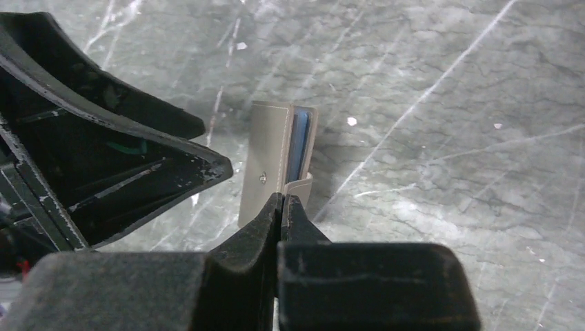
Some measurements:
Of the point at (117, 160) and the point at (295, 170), the point at (117, 160) is higher.
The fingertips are 97 mm off the table.
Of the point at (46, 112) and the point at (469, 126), the point at (469, 126) is lower.
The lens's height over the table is 233 mm.
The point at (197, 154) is 99 mm above the table.
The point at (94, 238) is 135 mm above the table.
